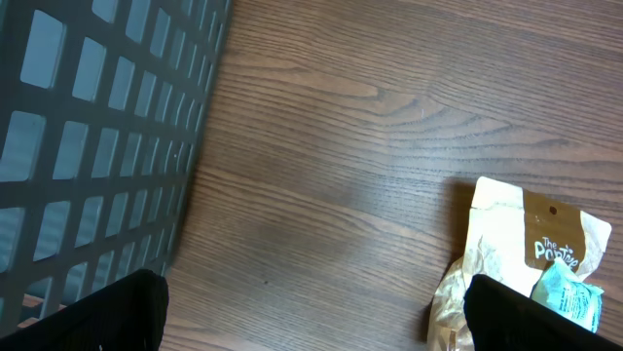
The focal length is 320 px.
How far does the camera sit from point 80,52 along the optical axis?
0.132 meters

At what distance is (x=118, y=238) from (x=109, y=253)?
1.0cm

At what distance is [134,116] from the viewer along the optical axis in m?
0.183

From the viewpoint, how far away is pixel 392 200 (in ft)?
1.019

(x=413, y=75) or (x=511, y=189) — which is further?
(x=413, y=75)

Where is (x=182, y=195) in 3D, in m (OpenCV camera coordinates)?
(-0.122, 0.018, 0.296)

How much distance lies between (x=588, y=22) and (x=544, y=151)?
12.6 centimetres

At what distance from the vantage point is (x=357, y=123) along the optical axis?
312mm

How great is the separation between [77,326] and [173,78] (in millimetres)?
193

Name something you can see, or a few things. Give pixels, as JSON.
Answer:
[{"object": "dark mesh basket", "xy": [88, 127]}]

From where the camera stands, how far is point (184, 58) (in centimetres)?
23.2

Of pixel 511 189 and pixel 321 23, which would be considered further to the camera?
pixel 321 23

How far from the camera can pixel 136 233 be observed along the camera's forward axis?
0.715 ft

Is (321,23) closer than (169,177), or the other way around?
(169,177)

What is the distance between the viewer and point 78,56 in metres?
0.131

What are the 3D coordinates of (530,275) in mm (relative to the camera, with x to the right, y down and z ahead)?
(172, 78, 247)

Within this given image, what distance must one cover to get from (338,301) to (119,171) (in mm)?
232

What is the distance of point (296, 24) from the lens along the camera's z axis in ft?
1.032
